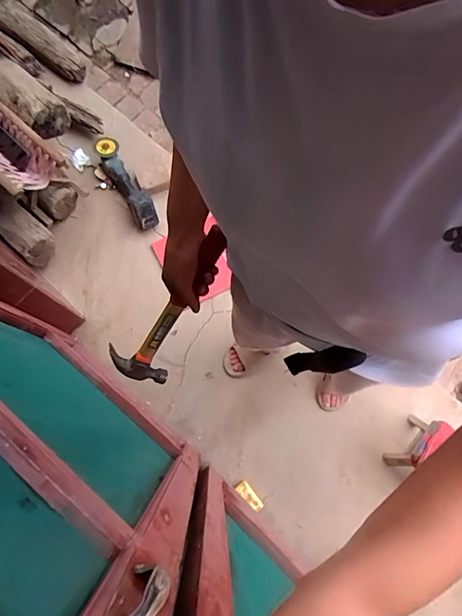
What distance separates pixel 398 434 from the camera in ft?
4.595

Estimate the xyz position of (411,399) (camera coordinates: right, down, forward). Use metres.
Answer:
(0.647, 0.327, 1.449)

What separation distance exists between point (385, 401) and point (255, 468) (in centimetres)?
51.1

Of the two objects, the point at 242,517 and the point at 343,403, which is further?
the point at 343,403

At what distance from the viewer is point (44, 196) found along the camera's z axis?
1443 millimetres

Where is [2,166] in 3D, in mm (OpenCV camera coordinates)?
(-684, -424, 1210)

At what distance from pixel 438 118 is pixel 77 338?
1.414 m

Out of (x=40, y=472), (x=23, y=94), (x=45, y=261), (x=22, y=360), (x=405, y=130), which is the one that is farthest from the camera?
(x=45, y=261)

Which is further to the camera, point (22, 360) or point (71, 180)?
point (71, 180)

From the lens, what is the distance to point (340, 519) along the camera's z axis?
1268 mm

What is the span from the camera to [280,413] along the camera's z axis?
139.4 centimetres

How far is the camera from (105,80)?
6.759 feet

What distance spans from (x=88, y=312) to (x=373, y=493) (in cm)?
114.9

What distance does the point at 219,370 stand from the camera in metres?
1.436

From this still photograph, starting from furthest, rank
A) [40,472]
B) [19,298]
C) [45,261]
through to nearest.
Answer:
1. [45,261]
2. [19,298]
3. [40,472]

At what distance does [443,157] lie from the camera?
167 mm

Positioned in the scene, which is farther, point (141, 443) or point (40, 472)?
point (141, 443)

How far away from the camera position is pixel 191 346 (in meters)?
1.440

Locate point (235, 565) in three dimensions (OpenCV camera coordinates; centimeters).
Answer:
(1.3, 76.3, 119.8)

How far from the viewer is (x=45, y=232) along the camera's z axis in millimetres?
1430

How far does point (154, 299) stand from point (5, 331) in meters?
0.691

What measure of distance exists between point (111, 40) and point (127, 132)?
936 mm

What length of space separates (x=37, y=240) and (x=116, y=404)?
0.682 metres
